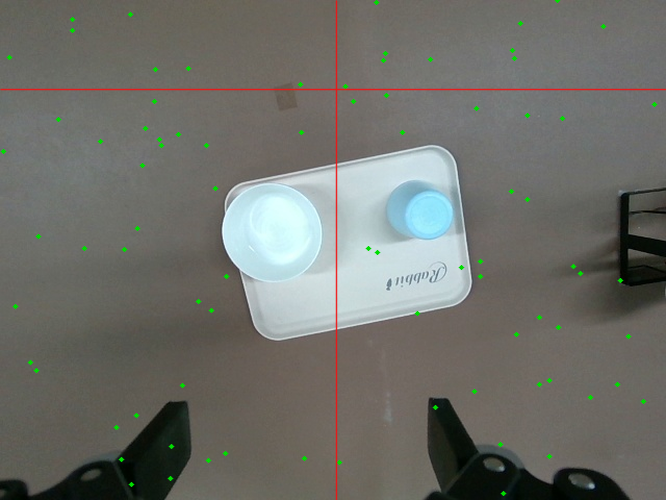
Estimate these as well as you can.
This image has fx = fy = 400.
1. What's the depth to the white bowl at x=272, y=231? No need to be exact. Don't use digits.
twenty-one inches
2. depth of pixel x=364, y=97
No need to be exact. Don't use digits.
twenty inches
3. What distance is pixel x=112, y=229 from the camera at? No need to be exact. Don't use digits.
twenty-one inches
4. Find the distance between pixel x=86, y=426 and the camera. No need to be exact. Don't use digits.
twenty-three inches
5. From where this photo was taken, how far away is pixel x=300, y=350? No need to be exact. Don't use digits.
twenty-three inches
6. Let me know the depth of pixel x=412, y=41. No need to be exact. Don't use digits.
twenty inches
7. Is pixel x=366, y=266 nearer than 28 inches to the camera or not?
yes
